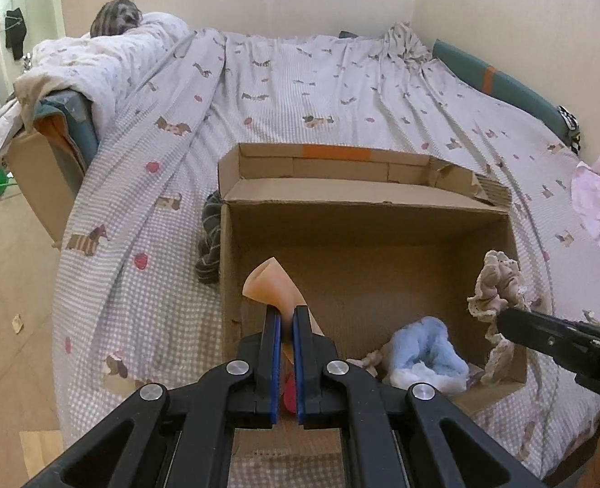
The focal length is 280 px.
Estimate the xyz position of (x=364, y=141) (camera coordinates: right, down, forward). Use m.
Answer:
(0.138, -0.215, 0.555)

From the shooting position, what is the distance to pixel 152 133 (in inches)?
17.16

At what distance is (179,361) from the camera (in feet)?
0.84

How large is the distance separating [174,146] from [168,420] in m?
0.49

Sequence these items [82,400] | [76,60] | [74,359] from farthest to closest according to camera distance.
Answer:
[76,60]
[74,359]
[82,400]

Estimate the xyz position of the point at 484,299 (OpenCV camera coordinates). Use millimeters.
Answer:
(107, 32, 135)

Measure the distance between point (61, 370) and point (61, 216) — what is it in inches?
25.63

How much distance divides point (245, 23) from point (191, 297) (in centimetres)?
153.7

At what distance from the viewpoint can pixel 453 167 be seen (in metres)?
0.34

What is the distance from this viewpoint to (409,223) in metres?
0.25

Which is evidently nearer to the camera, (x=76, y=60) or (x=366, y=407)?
(x=366, y=407)

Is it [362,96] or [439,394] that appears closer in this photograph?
[439,394]

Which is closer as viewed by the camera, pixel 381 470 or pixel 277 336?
pixel 381 470

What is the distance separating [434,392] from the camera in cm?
6.5

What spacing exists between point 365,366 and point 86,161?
52.1 centimetres

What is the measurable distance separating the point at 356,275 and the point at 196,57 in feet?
2.57

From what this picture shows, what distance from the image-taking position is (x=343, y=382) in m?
0.07

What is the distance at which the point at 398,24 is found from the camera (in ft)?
3.87

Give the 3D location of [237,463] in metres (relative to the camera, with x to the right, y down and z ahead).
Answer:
(-0.052, 0.196, 0.189)

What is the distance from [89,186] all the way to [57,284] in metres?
0.17

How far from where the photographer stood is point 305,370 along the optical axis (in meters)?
0.08

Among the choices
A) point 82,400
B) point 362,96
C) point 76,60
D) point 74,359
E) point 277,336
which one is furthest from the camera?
point 362,96

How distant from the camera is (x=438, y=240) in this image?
1.014 ft
